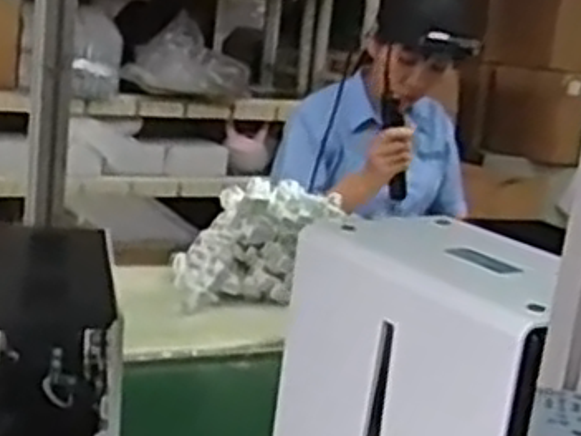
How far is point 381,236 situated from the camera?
0.684 meters

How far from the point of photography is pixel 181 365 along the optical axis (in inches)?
53.58

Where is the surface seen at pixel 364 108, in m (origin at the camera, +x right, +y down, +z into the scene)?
(0.150, -0.222, 2.129)

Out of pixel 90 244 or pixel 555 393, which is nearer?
pixel 555 393

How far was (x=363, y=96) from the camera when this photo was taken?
7.009 ft

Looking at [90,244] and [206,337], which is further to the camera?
[206,337]

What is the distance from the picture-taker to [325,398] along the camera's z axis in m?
0.677

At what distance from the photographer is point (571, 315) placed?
483 mm

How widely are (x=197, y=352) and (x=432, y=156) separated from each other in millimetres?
983

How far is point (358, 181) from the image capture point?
192.5 cm

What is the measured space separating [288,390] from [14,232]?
1.729ft

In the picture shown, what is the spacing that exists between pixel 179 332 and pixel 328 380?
79.1 cm

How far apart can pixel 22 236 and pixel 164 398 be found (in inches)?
11.79

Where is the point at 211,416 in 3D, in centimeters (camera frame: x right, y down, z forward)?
(-9.9, 24.9, 128.9)

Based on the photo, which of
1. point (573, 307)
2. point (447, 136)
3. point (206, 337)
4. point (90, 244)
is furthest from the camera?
point (447, 136)

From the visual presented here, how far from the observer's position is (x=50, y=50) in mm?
1221

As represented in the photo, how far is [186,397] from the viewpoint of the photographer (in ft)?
4.304

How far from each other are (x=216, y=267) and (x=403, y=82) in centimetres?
63.5

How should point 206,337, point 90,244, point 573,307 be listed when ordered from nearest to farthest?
point 573,307 < point 90,244 < point 206,337

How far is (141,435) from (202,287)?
457 mm

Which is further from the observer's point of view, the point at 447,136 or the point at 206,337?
the point at 447,136

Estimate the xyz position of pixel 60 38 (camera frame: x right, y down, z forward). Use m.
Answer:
(-0.274, -0.214, 1.219)

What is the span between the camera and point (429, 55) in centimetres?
202.7
